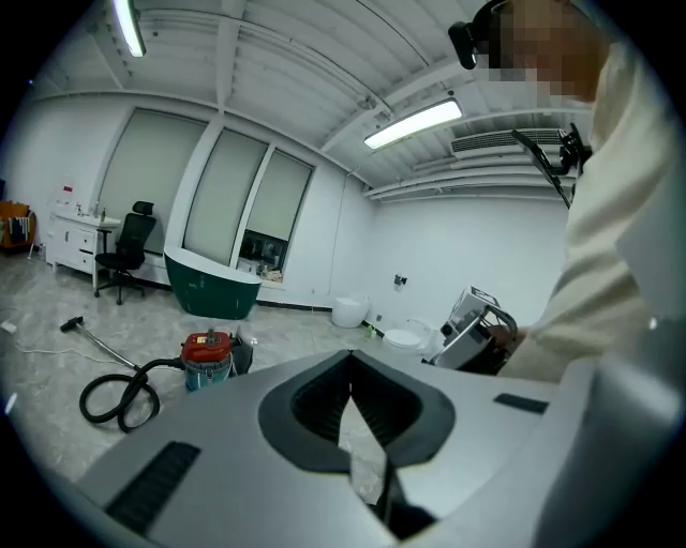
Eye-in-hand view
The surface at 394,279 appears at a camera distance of 9 feet.
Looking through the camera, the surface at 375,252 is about 10 feet away.
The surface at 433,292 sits 7 feet from the camera.
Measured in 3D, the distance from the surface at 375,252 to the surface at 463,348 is 10 feet.
